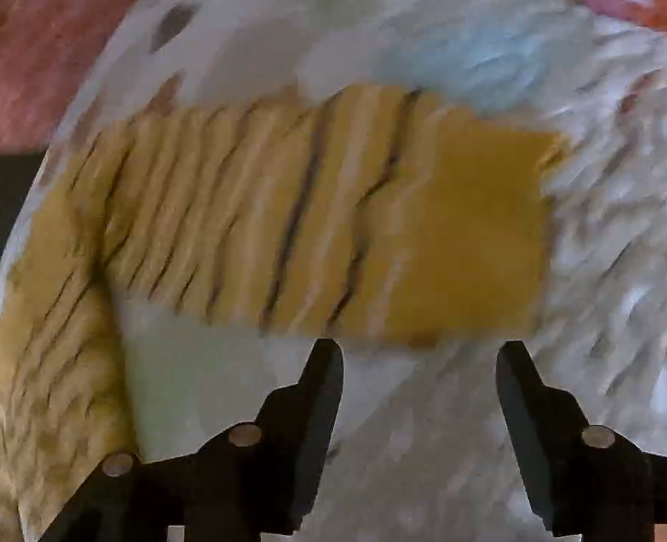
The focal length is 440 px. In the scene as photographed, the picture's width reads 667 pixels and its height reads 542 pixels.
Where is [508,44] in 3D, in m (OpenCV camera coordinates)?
(0.088, -0.118, 0.195)

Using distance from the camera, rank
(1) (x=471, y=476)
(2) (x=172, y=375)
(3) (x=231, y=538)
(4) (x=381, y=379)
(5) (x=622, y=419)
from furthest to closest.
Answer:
(2) (x=172, y=375)
(4) (x=381, y=379)
(1) (x=471, y=476)
(5) (x=622, y=419)
(3) (x=231, y=538)

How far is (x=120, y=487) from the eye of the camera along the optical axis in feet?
0.235

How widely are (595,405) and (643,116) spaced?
0.428 ft

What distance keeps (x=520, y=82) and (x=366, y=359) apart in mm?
155

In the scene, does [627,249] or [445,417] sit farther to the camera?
[445,417]

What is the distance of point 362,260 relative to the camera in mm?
209

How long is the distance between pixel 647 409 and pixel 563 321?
0.169 feet

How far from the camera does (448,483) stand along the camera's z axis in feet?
0.575

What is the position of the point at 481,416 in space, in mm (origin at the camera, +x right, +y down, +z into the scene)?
(60, 63, 173)

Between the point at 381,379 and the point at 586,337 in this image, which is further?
the point at 381,379

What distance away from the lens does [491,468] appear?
166 millimetres

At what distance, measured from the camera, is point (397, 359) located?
197 millimetres

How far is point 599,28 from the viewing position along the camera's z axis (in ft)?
0.555

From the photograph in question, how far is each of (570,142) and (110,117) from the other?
495mm

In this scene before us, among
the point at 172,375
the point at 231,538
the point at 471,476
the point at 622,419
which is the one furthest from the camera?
the point at 172,375

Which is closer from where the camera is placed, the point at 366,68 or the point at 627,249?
the point at 627,249

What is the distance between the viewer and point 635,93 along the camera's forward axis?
15.7 centimetres

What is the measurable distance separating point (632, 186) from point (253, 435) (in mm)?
172

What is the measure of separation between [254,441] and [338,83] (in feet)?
0.746

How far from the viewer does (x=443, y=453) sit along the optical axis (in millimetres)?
180

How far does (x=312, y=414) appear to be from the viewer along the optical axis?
9.2 centimetres

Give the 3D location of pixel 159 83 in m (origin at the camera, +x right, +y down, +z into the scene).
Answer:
(-0.192, -0.189, 0.413)
